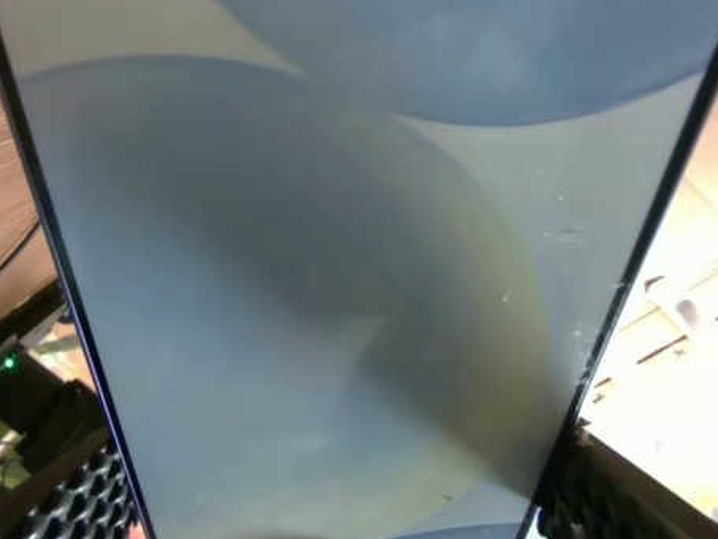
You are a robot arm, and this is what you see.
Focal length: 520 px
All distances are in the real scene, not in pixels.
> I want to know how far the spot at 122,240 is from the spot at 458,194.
0.045 m.
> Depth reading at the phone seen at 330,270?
0.071 m.
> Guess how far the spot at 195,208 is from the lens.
0.066 m.
